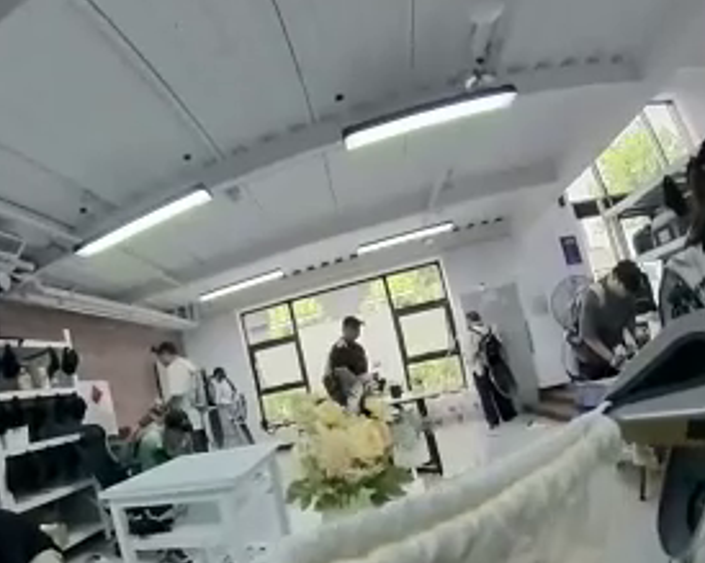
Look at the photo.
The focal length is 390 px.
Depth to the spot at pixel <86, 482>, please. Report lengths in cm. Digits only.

243.9

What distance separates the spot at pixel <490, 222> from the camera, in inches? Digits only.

249.6

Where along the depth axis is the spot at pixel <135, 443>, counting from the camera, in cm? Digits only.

236.9

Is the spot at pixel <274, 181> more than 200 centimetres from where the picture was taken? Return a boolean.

True

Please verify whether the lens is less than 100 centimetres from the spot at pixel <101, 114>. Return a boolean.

False

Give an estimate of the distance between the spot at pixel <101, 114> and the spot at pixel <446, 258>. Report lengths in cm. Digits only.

500.9

